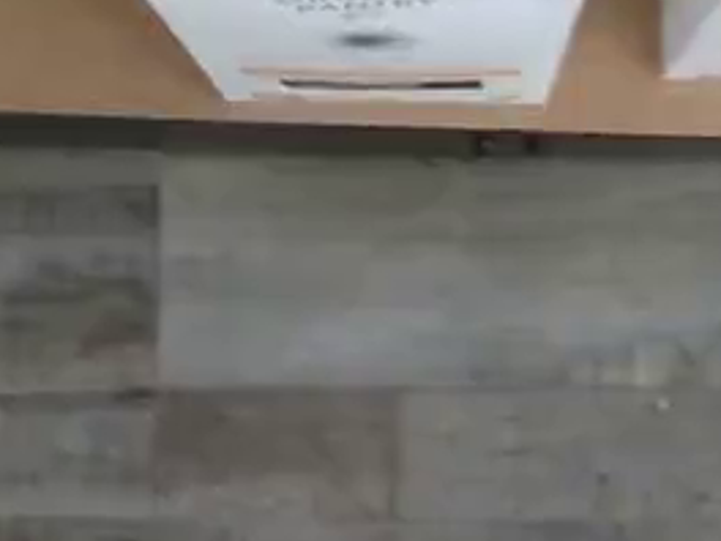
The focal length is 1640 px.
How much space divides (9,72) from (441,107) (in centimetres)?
15.9

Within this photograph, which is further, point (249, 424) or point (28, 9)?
point (249, 424)

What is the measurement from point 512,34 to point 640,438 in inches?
9.09

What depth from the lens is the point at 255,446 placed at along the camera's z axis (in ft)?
2.206

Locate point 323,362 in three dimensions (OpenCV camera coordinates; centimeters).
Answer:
(-1.5, 3.7, 67.4)

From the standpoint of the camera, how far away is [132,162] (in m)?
0.685

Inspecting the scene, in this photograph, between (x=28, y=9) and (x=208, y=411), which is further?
(x=208, y=411)

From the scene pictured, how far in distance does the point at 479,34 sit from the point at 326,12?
0.055 metres

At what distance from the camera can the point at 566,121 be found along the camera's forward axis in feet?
1.991

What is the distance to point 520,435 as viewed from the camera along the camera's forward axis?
667mm

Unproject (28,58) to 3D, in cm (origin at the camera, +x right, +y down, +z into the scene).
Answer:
(-12.1, -7.8, 61.4)

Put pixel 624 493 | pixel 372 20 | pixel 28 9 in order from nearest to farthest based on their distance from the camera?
pixel 372 20, pixel 28 9, pixel 624 493

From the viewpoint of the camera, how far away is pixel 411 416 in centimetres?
67.0

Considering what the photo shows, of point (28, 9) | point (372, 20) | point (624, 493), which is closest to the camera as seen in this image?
point (372, 20)

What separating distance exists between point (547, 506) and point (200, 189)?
7.57 inches

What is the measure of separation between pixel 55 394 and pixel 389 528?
14.5cm

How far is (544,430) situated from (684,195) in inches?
4.44

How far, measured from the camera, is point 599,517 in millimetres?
662

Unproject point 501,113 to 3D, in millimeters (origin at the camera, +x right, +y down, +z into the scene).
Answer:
(52, -58, 605)

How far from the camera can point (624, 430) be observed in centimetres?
66.4

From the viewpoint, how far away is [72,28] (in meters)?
0.614

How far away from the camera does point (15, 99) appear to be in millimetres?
614
